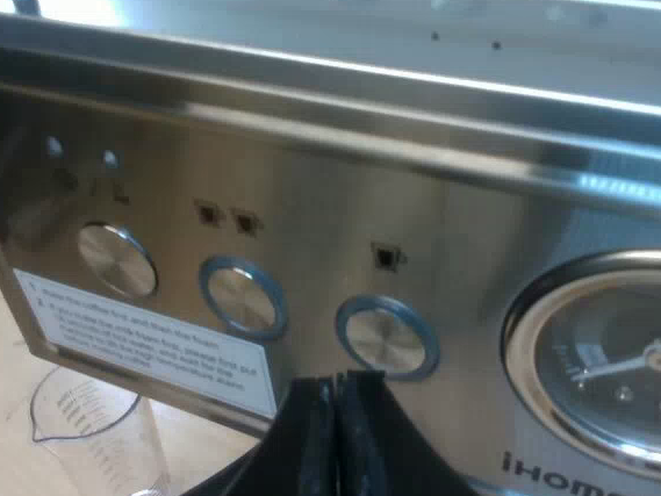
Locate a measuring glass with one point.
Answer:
[99, 438]

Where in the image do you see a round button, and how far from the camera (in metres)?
(383,336), 0.128 metres

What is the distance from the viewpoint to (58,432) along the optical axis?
1.101 feet

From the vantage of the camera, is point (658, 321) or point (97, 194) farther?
point (97, 194)

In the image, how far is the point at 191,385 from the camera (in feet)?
0.549

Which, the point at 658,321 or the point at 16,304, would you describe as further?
the point at 16,304

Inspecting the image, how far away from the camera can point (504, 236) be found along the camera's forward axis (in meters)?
0.104

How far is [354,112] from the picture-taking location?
103mm

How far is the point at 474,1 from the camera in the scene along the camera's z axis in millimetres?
109

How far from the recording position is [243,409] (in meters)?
0.164

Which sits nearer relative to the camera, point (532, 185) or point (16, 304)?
point (532, 185)

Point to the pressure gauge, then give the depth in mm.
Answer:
(622, 368), 111 mm

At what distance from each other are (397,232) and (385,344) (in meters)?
0.026

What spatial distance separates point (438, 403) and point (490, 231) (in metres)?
0.042

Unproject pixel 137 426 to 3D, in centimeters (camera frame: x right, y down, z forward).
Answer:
(-9.1, 8.4, 33.3)

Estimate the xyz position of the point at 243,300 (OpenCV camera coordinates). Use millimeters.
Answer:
(-17, 10, 139)

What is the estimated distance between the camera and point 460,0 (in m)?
0.110

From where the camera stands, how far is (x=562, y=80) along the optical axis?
0.093 metres

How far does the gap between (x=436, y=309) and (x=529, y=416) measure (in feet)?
0.085

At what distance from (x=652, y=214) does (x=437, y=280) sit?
34mm
